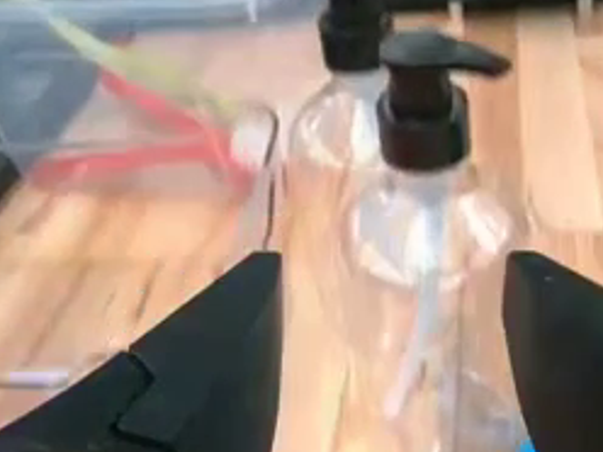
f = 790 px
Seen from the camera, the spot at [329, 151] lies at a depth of 31.6 cm.
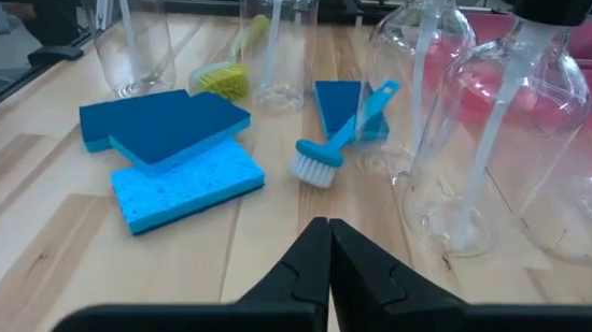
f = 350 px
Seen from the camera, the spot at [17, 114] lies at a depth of 36.3 cm.
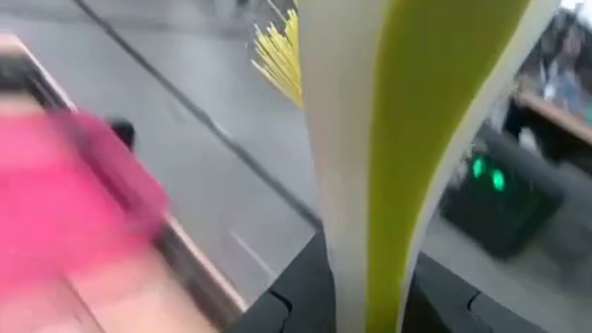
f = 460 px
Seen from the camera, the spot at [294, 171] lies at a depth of 249.5 cm.
